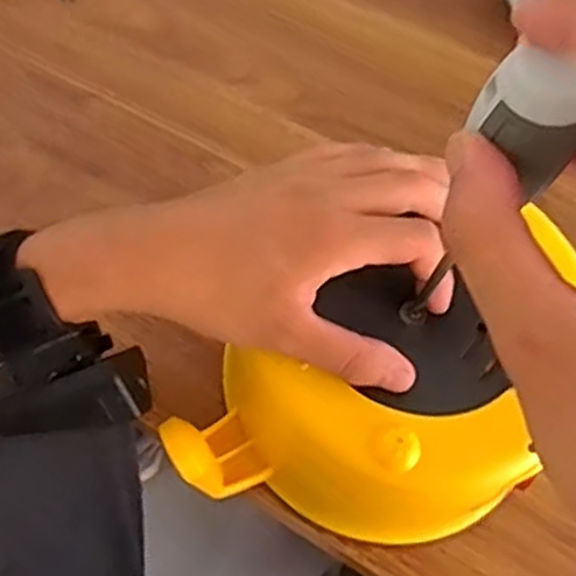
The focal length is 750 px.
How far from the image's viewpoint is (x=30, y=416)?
1.092 feet

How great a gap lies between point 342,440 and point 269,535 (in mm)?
860

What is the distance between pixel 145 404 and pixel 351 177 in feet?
0.44

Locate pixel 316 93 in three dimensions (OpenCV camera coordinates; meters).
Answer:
(0.020, -0.139, 0.534)

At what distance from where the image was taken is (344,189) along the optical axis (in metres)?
0.33

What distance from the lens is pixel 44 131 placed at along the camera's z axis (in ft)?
1.70

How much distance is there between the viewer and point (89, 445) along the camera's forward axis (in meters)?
0.60

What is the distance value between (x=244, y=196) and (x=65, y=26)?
0.33 meters

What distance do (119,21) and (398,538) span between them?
0.40m

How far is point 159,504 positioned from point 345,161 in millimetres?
853

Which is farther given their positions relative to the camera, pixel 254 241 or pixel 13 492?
pixel 13 492

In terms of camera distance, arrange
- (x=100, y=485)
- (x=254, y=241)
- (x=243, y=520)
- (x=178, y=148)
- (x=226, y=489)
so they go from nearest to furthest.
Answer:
(x=254, y=241) → (x=226, y=489) → (x=178, y=148) → (x=100, y=485) → (x=243, y=520)

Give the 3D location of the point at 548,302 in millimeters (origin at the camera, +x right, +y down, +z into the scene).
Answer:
(57, 2, 180)

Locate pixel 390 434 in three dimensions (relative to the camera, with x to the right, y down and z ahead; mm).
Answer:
(39, 56, 316)

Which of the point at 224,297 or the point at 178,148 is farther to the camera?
the point at 178,148

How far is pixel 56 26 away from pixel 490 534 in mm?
449

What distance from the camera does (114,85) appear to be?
539 mm

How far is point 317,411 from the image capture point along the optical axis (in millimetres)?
337

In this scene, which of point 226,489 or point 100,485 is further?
point 100,485

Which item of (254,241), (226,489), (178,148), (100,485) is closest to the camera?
(254,241)

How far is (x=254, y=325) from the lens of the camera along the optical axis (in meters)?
0.31

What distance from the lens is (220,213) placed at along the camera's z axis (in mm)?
306

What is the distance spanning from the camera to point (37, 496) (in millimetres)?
583
